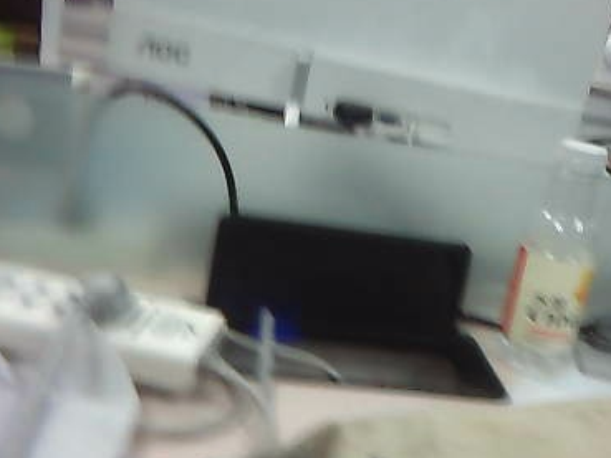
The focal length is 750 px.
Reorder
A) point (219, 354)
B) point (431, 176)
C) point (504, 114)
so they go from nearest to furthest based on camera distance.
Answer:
point (219, 354) < point (431, 176) < point (504, 114)

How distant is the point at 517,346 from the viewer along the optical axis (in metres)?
0.652

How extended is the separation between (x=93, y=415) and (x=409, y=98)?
1.644 feet

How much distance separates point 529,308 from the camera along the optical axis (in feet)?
2.088

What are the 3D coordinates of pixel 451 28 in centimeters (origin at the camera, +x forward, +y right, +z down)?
(79.6, 15.8, -21.8)

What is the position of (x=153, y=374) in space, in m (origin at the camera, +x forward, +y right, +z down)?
(0.513, -0.099, 0.095)

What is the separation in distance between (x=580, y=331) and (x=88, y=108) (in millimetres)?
506

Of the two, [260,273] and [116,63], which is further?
[116,63]

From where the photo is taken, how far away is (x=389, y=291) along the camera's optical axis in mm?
671

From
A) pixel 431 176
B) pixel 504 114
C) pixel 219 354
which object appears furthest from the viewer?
pixel 504 114

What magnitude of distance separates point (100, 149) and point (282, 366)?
24.3 centimetres

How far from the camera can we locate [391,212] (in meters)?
0.693

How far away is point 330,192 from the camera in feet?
2.241

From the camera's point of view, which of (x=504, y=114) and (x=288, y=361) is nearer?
(x=288, y=361)

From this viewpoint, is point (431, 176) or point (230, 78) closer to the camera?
point (431, 176)

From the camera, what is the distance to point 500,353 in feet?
2.187

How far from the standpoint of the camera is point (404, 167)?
67.8cm

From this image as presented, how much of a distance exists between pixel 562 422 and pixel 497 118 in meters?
0.413

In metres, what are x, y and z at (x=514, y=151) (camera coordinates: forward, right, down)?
(0.824, 0.234, -0.087)

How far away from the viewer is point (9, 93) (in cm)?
63.3

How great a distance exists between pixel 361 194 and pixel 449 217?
0.087 m

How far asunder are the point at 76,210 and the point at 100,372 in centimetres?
22.7

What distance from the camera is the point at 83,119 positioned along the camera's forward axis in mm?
647
